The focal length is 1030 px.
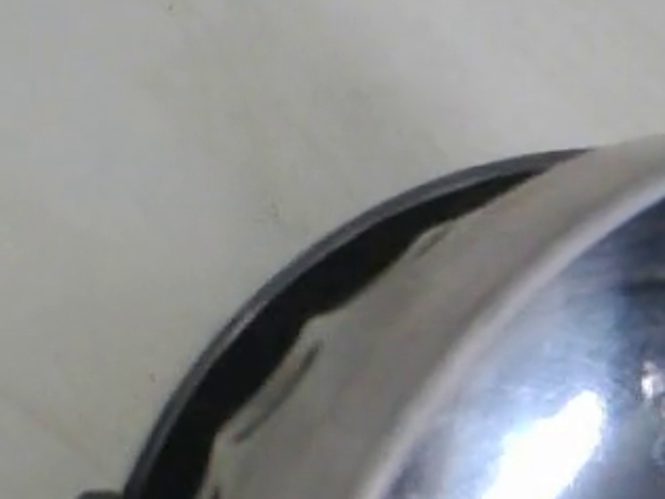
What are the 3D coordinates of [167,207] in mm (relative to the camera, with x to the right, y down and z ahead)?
(-31, -8, 196)

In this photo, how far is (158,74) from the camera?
0.20 m

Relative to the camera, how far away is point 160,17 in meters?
0.20

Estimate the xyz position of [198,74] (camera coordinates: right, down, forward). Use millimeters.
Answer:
(-26, -34, 200)

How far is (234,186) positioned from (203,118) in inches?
0.56

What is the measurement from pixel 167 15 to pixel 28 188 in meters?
0.04

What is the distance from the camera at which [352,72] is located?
206 millimetres

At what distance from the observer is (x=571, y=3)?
0.709 feet

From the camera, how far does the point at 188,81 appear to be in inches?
7.84

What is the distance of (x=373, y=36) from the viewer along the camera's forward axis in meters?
0.21

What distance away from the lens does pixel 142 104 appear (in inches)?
7.75

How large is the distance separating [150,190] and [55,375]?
3.9 cm

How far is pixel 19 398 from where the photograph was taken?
0.19m

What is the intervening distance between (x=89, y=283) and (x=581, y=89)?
10.4 centimetres

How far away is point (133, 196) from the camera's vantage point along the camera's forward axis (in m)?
0.20

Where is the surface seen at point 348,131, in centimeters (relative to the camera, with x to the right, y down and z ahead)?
(0.3, -2.3, 20.4)

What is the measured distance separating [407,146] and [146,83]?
0.171 feet
